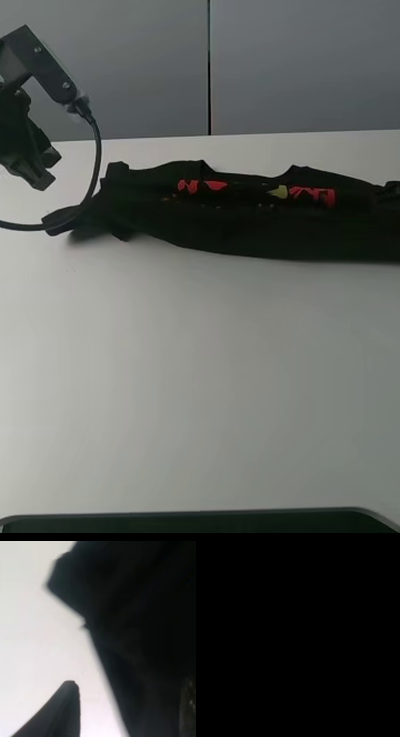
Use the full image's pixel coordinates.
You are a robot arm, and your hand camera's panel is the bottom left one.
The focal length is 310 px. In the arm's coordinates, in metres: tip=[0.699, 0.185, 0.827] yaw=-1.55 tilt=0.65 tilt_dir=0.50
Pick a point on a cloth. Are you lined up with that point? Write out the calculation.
Cloth: pixel (166, 606)
Going straight down, the gripper lands at: (164, 682)
Offset right in the picture ≈ 0.004 m
Offset up in the picture ≈ 0.049 m
Picture right, in the arm's axes = (cos(yaw), sin(yaw)) = (cos(-1.55), sin(-1.55)) = (0.021, -1.000)
Picture up, in the arm's axes = (-sin(yaw), cos(yaw)) = (1.000, 0.021)
Move = offset right × picture right + offset up × picture up = 0.004 × (0.021, -1.000) + 0.049 × (1.000, 0.021) = (0.049, -0.003) m
Goal = tip + move = (0.699, 0.185) + (0.049, -0.003) = (0.748, 0.182) m
Distance to move = √(0.049² + (-0.003)²) = 0.049 m
Lined up (within 0.02 m)? 0.049 ≥ 0.02, so no
